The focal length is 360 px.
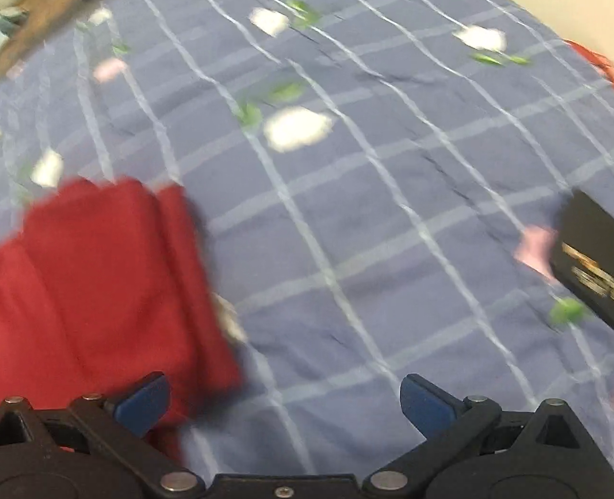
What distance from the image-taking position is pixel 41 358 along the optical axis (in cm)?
20.0

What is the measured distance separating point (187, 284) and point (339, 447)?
132 millimetres

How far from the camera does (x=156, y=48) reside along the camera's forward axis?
13.82 inches

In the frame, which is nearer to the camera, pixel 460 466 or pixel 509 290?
pixel 460 466

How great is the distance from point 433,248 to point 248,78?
22.1 centimetres

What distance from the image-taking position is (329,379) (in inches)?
7.88

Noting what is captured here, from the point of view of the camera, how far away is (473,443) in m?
0.066

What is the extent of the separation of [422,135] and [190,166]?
18.3cm

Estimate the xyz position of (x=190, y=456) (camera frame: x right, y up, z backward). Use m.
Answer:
(-0.075, -0.133, -0.195)

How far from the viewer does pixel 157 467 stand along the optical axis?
5.4 cm

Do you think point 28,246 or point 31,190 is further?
point 31,190

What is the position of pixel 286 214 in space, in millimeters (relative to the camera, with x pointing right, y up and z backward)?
(-14, 24, -244)

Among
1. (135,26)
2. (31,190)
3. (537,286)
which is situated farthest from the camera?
(135,26)

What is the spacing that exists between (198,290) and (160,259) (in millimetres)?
30

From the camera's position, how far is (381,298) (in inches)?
8.41

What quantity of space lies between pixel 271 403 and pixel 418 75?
28.2 cm

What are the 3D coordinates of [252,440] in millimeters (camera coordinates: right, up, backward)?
(-32, -115, -194)

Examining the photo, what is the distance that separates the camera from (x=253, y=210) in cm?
25.0

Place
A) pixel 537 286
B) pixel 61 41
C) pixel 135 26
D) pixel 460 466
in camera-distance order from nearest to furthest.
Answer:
pixel 460 466 < pixel 537 286 < pixel 135 26 < pixel 61 41

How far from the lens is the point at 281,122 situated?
0.274 m

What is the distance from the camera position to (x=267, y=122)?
10.89 inches

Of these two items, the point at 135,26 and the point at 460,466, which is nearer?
the point at 460,466

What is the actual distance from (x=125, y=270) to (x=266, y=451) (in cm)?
14.0
